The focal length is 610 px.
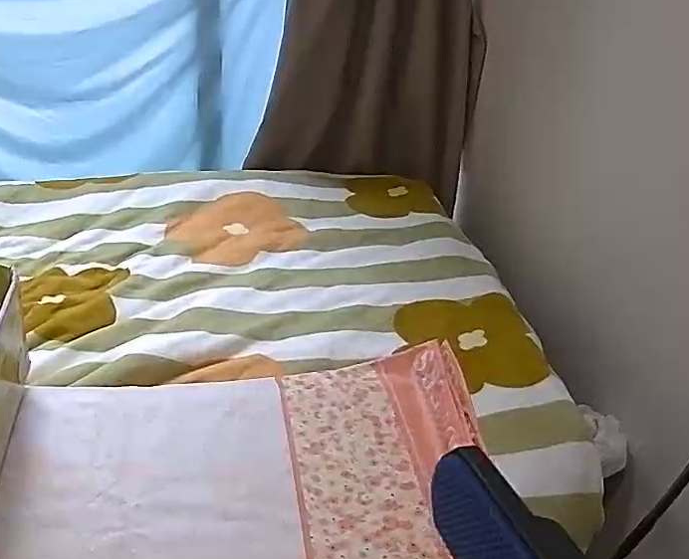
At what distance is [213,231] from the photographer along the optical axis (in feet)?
3.937

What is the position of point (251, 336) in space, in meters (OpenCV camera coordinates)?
(-0.143, 0.089, 0.939)

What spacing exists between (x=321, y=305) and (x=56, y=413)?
1.878 ft

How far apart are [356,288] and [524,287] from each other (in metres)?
0.428

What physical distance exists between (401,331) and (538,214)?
1.524ft

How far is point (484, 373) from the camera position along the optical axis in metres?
0.897

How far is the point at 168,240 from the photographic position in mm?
1165

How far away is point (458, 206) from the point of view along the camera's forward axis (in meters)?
1.598

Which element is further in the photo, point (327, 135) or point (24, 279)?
point (327, 135)

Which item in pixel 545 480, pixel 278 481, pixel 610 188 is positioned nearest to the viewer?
pixel 278 481

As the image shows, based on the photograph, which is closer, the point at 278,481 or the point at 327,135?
the point at 278,481

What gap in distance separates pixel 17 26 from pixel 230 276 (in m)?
0.966

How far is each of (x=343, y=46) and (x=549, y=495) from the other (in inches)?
44.11

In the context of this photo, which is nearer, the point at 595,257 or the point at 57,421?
the point at 57,421

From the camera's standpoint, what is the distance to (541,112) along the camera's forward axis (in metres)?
1.195

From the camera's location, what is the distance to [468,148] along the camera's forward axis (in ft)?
5.000

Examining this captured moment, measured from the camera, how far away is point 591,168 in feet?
3.435

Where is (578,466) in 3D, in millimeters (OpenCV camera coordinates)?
(328, 242, 756)

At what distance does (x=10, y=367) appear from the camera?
1.535ft

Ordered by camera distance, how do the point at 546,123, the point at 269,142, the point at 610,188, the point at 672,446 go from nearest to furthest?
the point at 672,446 → the point at 610,188 → the point at 546,123 → the point at 269,142

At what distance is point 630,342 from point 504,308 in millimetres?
235

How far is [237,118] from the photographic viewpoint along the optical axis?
166.1 centimetres

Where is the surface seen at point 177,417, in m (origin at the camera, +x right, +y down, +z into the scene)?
(-0.149, 0.127, 0.533)
